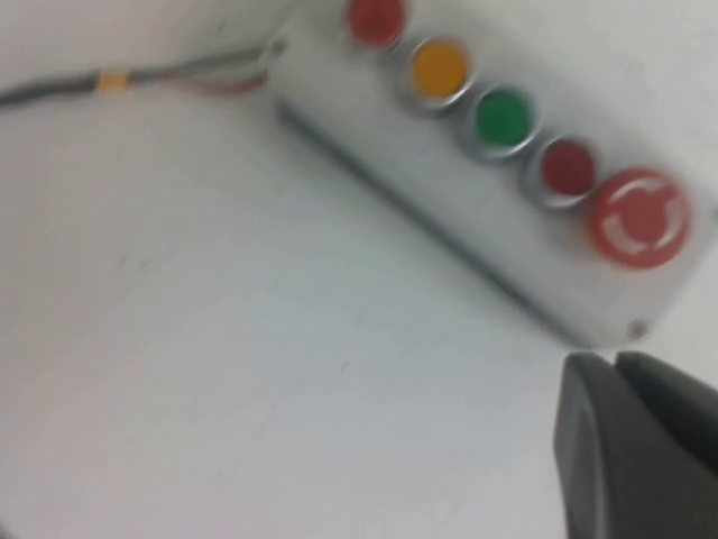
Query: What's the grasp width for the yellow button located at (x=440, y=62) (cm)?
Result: Somewhere near 2.3 cm.
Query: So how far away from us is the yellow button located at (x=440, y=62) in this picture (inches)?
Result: About 11.0 in.
